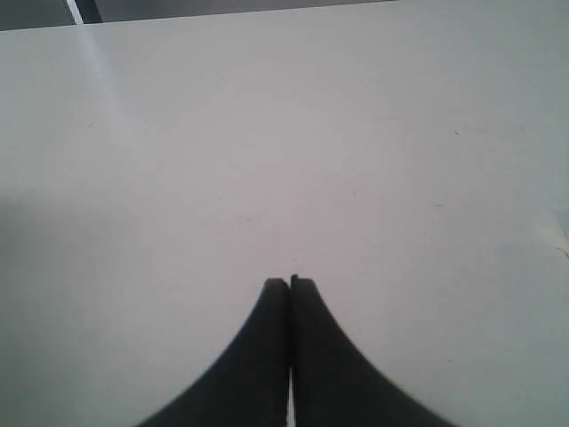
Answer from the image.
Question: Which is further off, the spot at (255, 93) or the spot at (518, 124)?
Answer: spot at (255, 93)

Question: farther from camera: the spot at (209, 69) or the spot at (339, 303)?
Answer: spot at (209, 69)

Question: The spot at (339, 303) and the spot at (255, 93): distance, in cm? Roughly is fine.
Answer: 31

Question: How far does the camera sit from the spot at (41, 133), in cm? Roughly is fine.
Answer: 49

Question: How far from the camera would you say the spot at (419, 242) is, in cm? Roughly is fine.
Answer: 33

